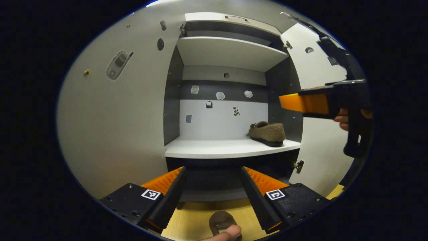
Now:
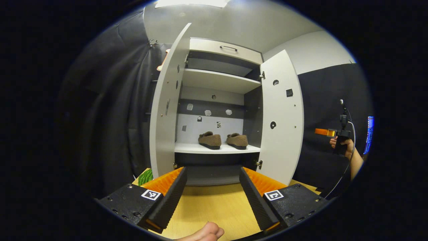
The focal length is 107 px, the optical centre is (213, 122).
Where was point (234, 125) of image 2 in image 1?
[257, 111]
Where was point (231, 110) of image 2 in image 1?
[251, 91]
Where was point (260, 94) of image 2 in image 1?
[289, 67]
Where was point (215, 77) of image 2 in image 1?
[226, 45]
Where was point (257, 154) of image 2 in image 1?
[296, 151]
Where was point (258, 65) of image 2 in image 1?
[277, 35]
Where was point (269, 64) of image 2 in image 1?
[291, 33]
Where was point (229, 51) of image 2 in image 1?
[237, 20]
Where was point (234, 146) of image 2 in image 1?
[264, 142]
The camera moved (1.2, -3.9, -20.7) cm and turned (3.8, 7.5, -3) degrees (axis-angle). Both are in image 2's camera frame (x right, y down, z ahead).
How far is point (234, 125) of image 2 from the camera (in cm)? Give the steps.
In image 1: (257, 111)
Lens distortion: small
Without the rotation = (257, 111) rotated by (-3.8, -7.5, 3) degrees = (242, 120)
Shift in x = 242 - 234 = 8 px, too small to triangulate
Depth by eye ≈ 78.9 cm
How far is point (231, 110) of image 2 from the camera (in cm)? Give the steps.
In image 1: (251, 91)
Lens distortion: too large to triangulate
Depth by eye ≈ 78.3 cm
